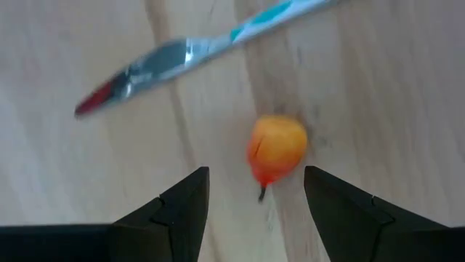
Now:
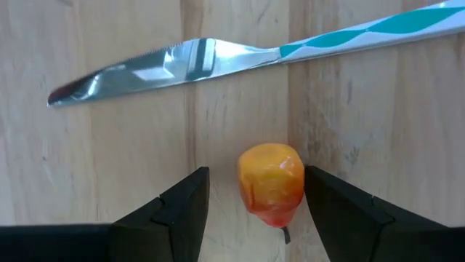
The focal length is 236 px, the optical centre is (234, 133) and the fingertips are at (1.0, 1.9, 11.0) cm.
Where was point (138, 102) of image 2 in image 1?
[138, 102]
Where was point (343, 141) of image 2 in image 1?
[304, 100]
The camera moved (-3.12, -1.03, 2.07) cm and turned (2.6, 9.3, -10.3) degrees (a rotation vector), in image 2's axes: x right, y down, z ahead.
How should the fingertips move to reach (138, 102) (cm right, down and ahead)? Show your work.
Match in image 1: (138, 102)
Lens distortion: small
Without the rotation = (138, 102) rotated by (-2.6, -9.3, 10.3) degrees = (98, 89)
Parallax in x = 98 - 138 = -40 px
Pixels from centre = 98 - 234 = -136 px
Depth = (focal length * move right - pixels from centre * move ahead) / parallax = (236 * (-3.12) - (-136) * 2.07) / (-40) = (-736.32 - (-281.52)) / (-40) = -454.8 / (-40) = 11.4 cm
Right of the camera = (x - centre x) * depth / focal length = (138 - 234) * 11.4 / 236 = -4.6 cm
Down from the camera = (y - centre y) * depth / focal length = (102 - 133) * 11.4 / 236 = -1.5 cm
Offset = (right, down, depth) - fingertips = (-4.6, -1.5, 11.4) - (1.0, 1.9, 11.0) = (-5.6, -3.4, 0.4) cm
Would closing now pinch that exact spot? no
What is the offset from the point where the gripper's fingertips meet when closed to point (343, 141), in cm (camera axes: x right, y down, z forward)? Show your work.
Match in image 1: (304, 100)
Lens distortion: small
Without the rotation = (304, 100) rotated by (-2.6, -9.3, 10.3) degrees = (267, 121)
Parallax in x = 267 - 343 = -76 px
Pixels from centre = 267 - 234 = 33 px
Depth = (focal length * move right - pixels from centre * move ahead) / parallax = (236 * (-3.12) - 33 * 2.07) / (-76) = (-736.32 - 68.31) / (-76) = -804.63 / (-76) = 10.6 cm
Right of the camera = (x - centre x) * depth / focal length = (343 - 234) * 10.6 / 236 = 4.9 cm
Down from the camera = (y - centre y) * depth / focal length = (141 - 133) * 10.6 / 236 = 0.4 cm
Offset = (right, down, depth) - fingertips = (4.9, 0.4, 10.6) - (1.0, 1.9, 11.0) = (3.9, -1.5, -0.4) cm
Would closing now pinch that exact spot? maybe
